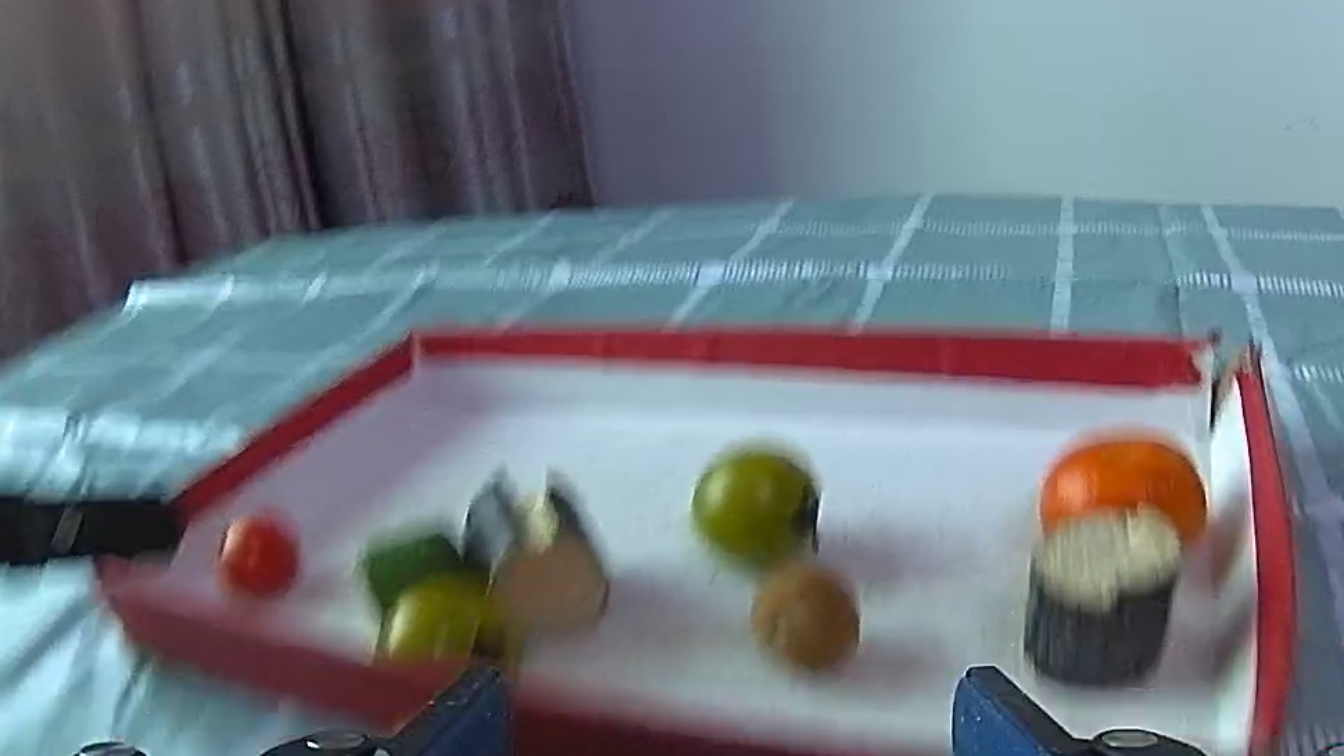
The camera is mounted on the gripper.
Input: Before grasping, the arm should get the orange fruit at [1124, 483] into the image centre. Should the camera yaw left or right?
Output: right
Input: If this photo were turned upside down, would the red tomato at [257, 556] show up to the left or right of the small brown fruit at [805, 615]?
Output: right
Input: If a robot that mixes up left and right were told to grab the one on the right in this view, which of the orange fruit at [1124, 483] or the small brown fruit at [805, 615] would it grab?
Output: the small brown fruit
Input: If I put my fingers on the right side of the red tomato at [257, 556], from the camera's view, are they between the red tomato at [257, 556] and the green tomato at [753, 501]?
Output: yes
